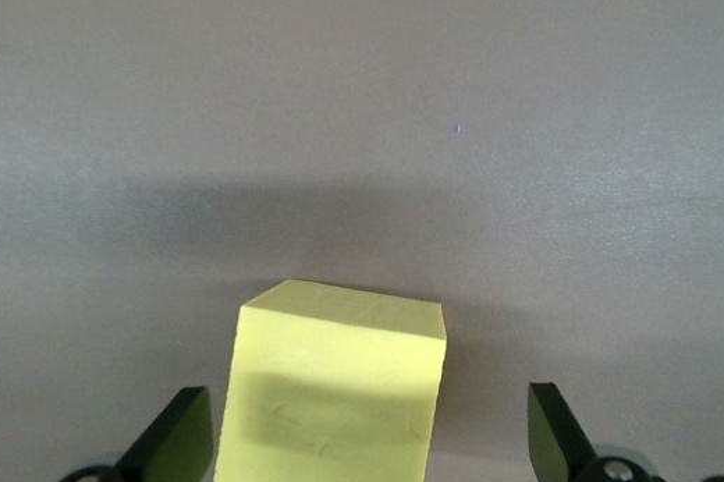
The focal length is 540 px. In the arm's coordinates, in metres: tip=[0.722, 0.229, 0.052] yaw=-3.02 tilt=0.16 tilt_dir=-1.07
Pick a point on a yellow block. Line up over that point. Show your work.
Yellow block: at (336, 371)
Spot straight below the gripper: (370, 394)
Offset right in the image ≈ -0.009 m
Offset up in the image ≈ 0.009 m
Image right, in the arm's axes = (cos(yaw), sin(yaw)) = (cos(-3.02), sin(-3.02)) = (-0.993, -0.121)
Image up, in the arm's axes = (-sin(yaw), cos(yaw)) = (0.121, -0.993)
Move = offset right × image right + offset up × image up = -0.009 × (-0.993, -0.121) + 0.009 × (0.121, -0.993) = (0.010, -0.008) m
New position = tip + move = (0.722, 0.229) + (0.010, -0.008) = (0.732, 0.221) m
Length of the move = √(0.010² + (-0.008)²) = 0.013 m
Lined up before the move (within 0.02 m)? 0.013 < 0.02, so yes
